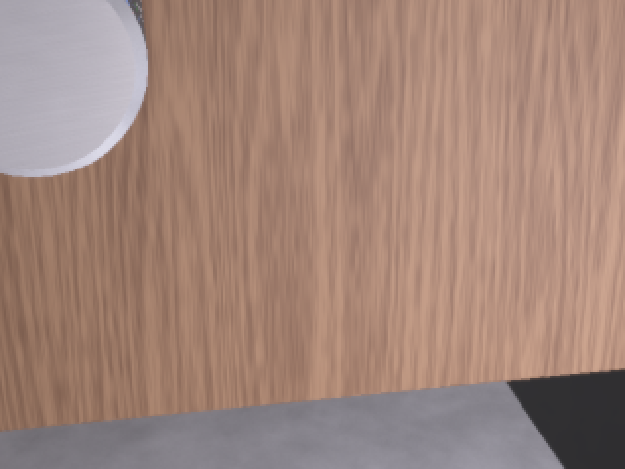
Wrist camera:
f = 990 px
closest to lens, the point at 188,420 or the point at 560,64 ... the point at 560,64
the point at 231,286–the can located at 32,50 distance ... 7.6 in
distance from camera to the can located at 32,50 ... 11.7 in
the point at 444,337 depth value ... 19.6 in
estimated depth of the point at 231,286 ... 18.4 in
